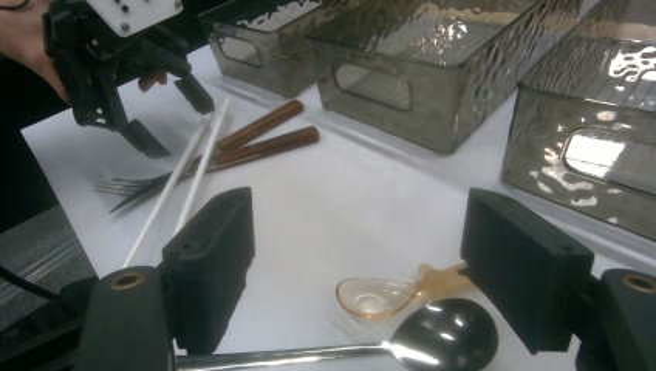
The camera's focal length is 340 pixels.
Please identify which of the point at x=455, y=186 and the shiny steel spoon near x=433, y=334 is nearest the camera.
shiny steel spoon near x=433, y=334
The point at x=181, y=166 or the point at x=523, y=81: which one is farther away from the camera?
point at x=181, y=166
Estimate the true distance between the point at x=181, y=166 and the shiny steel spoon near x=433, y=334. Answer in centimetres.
25.5
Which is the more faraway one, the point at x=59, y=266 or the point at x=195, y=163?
point at x=59, y=266
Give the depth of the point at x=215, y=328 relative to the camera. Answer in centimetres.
7.1
